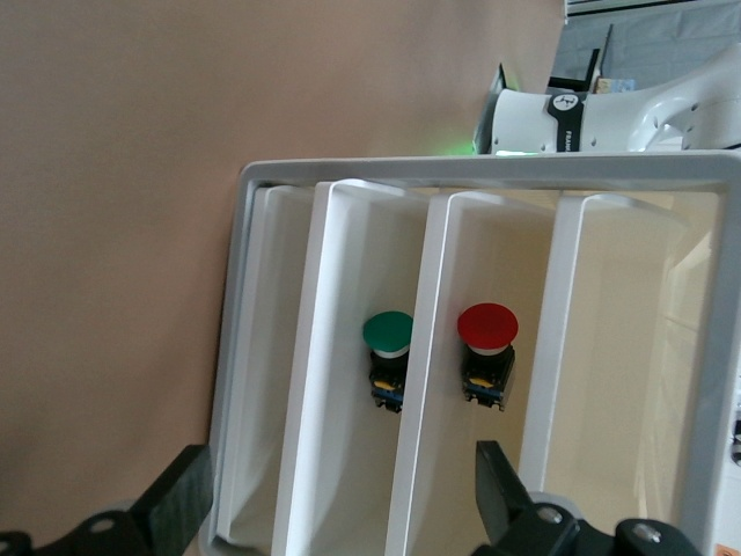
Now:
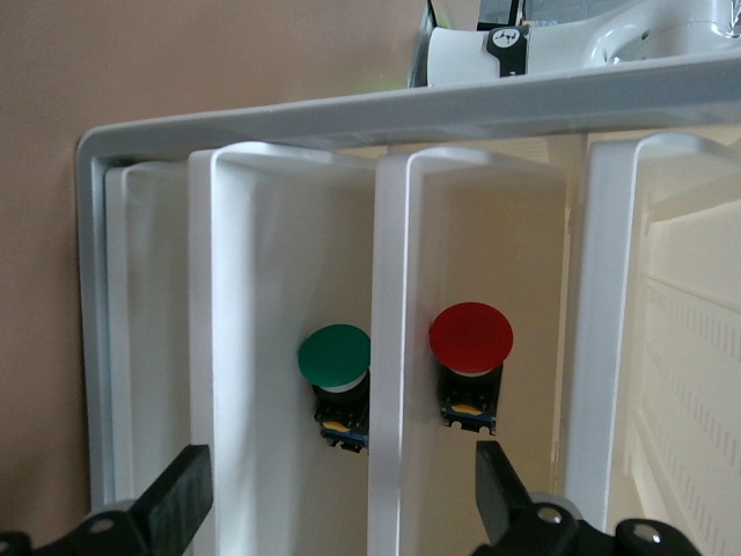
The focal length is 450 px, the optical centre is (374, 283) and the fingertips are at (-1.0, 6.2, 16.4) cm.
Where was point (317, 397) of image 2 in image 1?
[373, 363]
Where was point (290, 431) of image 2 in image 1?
[351, 386]
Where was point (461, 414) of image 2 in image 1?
[477, 386]
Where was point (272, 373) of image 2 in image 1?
[344, 342]
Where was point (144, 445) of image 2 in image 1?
[251, 381]
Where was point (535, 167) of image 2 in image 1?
[536, 209]
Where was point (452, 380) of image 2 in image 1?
[472, 358]
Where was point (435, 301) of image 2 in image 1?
[465, 300]
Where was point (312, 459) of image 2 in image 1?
[363, 410]
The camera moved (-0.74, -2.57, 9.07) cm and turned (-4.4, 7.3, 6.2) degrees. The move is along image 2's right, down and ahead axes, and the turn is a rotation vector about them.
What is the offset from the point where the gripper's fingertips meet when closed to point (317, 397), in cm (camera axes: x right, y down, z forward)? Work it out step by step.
Same point in image 1: (373, 363)
Lens distortion: small
With the camera's turn undone = (373, 363) rotated by (4.4, -7.3, -6.2) degrees = (323, 331)
Parallax in y = 331 - 397 = -66 px
Pixels from centre = 331 - 283 = 48 px
Depth = (focal length * move down - pixels from centre * move ahead) / parallax = (450 * (-2.57) - 48 * 9.07) / (-66) = (-1156.5 - 435.36) / (-66) = -1591.86 / (-66) = 24.1 cm
Right of the camera = (x - centre x) * depth / focal length = (317 - 374) * 24.1 / 450 = -3.1 cm
Down from the camera = (y - centre y) * depth / focal length = (397 - 283) * 24.1 / 450 = 6.1 cm
Offset = (right, down, depth) - fingertips = (-3.1, 6.1, 24.1) - (-1.0, 6.2, 16.4) = (-2.1, -0.1, 7.7) cm
Between the fingers? no
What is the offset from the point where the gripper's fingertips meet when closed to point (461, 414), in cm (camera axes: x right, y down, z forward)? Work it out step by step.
Same point in image 1: (477, 386)
Lens distortion: small
With the camera's turn undone = (477, 386) rotated by (4.4, -7.3, -6.2) degrees = (425, 340)
Parallax in y = 340 - 414 = -74 px
Pixels from centre = 340 - 283 = 57 px
Depth = (focal length * move down - pixels from centre * move ahead) / parallax = (450 * (-2.57) - 57 * 9.07) / (-74) = (-1156.5 - 516.99) / (-74) = -1673.49 / (-74) = 22.6 cm
Right of the camera = (x - centre x) * depth / focal length = (461 - 374) * 22.6 / 450 = 4.4 cm
Down from the camera = (y - centre y) * depth / focal length = (414 - 283) * 22.6 / 450 = 6.6 cm
Offset = (right, down, depth) - fingertips = (4.4, 6.6, 22.6) - (-1.0, 6.2, 16.4) = (5.4, 0.4, 6.2) cm
Between the fingers? no
